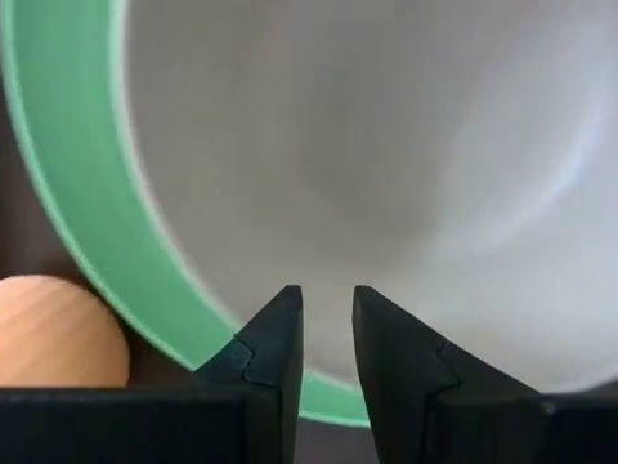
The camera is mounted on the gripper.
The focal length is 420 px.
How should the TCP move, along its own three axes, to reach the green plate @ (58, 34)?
left 9.4 cm; up 7.2 cm; forward 6.4 cm

